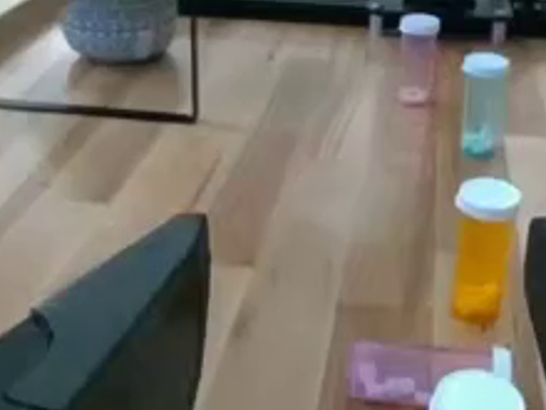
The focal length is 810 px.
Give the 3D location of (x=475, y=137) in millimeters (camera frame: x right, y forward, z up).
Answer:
(128, 501, 43)

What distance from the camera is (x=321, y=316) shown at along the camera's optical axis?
1.220 feet

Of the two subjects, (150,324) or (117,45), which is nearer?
(150,324)

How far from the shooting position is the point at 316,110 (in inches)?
22.22

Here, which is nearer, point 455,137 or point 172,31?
point 455,137

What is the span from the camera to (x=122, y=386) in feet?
0.23

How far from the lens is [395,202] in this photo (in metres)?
0.46

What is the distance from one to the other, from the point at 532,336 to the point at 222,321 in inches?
5.43

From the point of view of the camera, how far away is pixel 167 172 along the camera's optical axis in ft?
1.60

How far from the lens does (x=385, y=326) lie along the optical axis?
36.7cm

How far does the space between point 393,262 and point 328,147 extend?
0.422 feet

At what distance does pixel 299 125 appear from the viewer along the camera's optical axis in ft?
1.77

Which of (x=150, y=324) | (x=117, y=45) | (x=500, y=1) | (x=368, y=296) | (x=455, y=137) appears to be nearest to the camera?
(x=150, y=324)

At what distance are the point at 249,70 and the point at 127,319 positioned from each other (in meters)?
0.56

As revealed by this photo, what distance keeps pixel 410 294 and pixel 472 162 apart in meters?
0.14

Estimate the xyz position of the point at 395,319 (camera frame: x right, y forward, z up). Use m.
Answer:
(0.056, 0.370, -0.051)

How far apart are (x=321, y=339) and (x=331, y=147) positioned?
183mm

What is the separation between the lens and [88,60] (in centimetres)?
64.4

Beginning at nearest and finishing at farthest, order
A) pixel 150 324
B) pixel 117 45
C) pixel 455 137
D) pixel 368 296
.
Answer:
1. pixel 150 324
2. pixel 368 296
3. pixel 455 137
4. pixel 117 45

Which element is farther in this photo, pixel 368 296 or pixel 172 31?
pixel 172 31

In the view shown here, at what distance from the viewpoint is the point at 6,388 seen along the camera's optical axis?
6.4 cm

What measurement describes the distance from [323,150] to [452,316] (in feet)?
0.56

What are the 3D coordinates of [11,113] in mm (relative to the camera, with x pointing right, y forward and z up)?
(-180, 561, 65)
